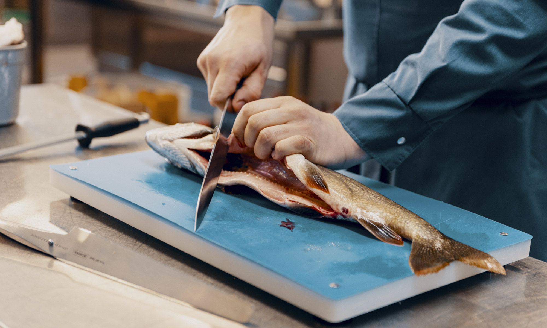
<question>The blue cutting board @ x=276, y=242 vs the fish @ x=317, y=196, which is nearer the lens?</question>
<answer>The blue cutting board</answer>
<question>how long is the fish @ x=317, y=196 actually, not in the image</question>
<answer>About 52.1 cm</answer>
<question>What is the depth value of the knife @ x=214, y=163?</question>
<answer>About 102.4 cm</answer>
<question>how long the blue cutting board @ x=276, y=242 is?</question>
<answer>About 61.0 cm</answer>
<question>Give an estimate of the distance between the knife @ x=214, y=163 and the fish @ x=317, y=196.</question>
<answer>About 15.5 cm</answer>
